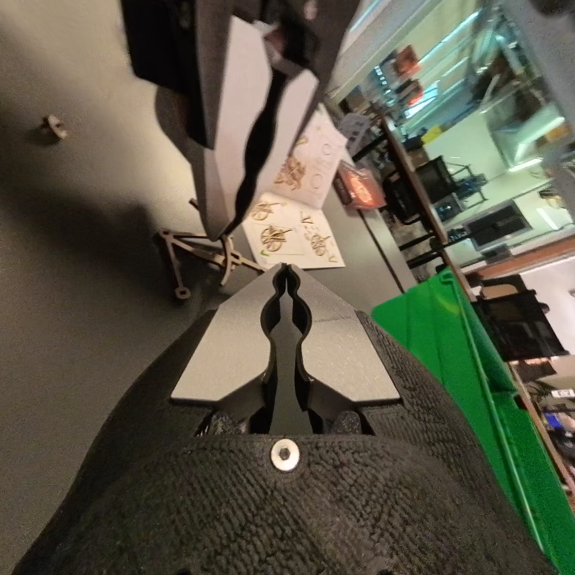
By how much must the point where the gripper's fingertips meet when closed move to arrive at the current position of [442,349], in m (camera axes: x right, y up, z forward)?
(0.124, -0.063, 0.040)

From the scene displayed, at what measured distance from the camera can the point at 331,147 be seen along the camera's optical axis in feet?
0.948

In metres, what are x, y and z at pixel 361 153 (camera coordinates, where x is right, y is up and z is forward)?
(0.729, 1.329, 2.392)

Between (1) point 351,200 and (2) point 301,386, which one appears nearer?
(2) point 301,386

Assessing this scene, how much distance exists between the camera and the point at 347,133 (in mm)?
2198

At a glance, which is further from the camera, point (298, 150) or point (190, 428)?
point (298, 150)

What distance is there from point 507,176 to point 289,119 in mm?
6756

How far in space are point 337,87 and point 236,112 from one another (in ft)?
18.631

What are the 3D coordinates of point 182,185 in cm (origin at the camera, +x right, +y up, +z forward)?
(-7.3, 7.1, 16.8)

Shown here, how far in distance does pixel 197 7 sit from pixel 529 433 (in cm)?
44.2

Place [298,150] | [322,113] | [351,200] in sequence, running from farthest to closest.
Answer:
[322,113] > [351,200] > [298,150]

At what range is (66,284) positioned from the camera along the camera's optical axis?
10.1 centimetres

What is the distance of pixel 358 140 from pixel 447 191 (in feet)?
4.339

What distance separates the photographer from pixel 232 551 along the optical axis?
0.039 meters

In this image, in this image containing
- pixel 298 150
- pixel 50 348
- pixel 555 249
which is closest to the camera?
pixel 50 348

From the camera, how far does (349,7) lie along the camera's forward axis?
0.348 ft

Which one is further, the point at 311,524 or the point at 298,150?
the point at 298,150

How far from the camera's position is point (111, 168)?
13.5 centimetres

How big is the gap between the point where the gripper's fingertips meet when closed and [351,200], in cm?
30.6

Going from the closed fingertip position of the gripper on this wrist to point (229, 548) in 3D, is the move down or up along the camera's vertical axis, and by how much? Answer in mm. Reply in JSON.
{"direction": "down", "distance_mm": 56}

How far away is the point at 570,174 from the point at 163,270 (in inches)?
251.77

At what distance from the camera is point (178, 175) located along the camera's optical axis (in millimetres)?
168

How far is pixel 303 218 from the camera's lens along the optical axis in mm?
284

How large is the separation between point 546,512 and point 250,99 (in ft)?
1.327

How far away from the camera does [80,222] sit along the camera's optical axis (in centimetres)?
11.3

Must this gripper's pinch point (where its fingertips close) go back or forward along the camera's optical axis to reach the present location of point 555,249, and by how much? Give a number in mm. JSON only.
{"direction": "forward", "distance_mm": 3448}

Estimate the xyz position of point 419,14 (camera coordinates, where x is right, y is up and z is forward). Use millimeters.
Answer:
(2016, 4166, 3678)
